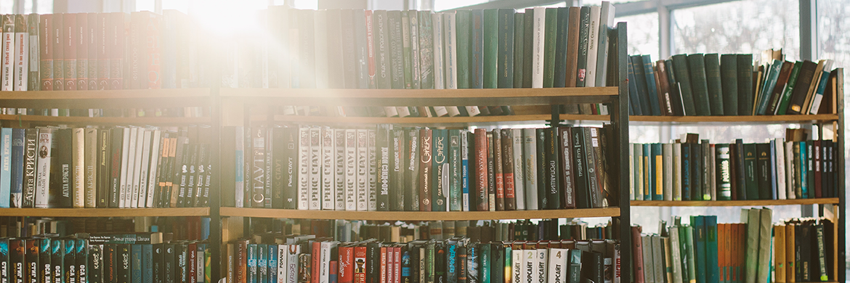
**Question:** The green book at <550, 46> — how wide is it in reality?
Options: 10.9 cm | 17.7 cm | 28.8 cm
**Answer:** 10.9 cm

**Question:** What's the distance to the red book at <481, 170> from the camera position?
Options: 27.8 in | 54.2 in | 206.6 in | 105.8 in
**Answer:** 54.2 in

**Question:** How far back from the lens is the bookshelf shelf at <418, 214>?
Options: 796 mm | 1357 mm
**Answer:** 1357 mm

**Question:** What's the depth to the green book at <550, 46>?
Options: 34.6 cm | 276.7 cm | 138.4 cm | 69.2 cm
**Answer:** 138.4 cm

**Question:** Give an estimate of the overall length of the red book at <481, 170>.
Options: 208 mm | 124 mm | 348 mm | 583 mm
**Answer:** 208 mm

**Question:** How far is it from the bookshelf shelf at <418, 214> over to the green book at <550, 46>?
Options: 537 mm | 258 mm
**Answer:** 537 mm

